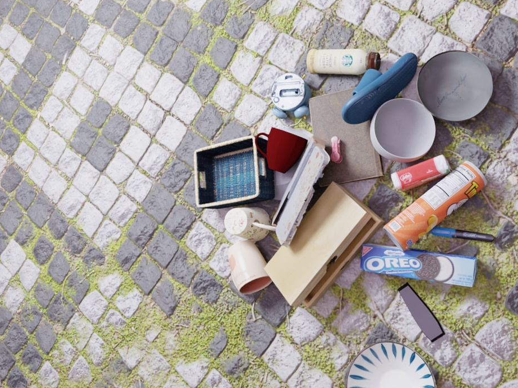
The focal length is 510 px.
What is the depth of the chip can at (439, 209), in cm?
101.3
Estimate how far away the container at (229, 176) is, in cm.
120.5
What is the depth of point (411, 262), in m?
1.008
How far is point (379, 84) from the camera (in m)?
1.048
